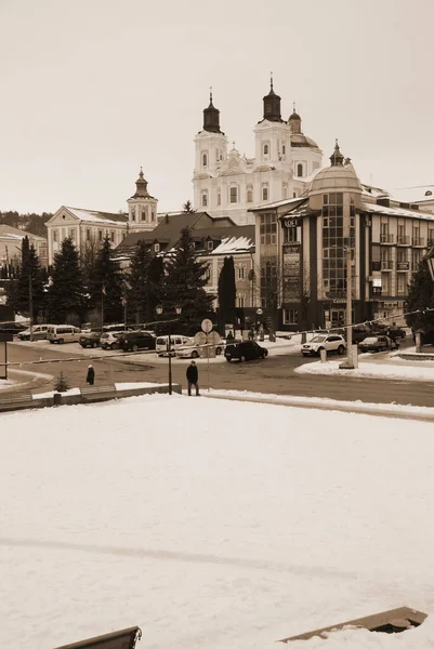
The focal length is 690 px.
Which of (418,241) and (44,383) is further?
(418,241)

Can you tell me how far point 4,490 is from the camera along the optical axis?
1248 cm

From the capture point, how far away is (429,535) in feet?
33.2

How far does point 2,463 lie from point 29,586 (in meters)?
6.54

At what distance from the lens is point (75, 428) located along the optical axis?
18453 millimetres

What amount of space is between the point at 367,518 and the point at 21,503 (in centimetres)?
579

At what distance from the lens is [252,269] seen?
2872 inches

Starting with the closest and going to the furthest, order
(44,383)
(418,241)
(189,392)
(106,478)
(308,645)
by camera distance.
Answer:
(308,645), (106,478), (189,392), (44,383), (418,241)

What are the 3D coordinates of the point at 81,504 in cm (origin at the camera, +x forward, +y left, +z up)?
(1168, 230, -306)

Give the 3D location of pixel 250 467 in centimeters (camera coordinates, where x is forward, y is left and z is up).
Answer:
(1400, -68, -292)

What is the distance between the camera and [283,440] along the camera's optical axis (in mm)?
16641

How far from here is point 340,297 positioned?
64438 millimetres

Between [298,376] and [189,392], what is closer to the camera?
[189,392]

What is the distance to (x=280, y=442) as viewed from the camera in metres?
16.4

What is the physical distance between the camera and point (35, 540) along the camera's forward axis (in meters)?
9.98

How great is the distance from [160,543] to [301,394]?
1815cm

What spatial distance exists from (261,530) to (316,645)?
3746mm

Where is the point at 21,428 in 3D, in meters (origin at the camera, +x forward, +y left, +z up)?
(18.44, 5.26, -2.80)

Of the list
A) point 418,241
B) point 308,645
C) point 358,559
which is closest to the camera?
point 308,645

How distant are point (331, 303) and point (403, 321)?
9.65 metres

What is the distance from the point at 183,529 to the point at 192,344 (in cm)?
3801

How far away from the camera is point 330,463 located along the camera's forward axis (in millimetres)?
14359

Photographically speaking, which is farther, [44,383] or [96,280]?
[96,280]
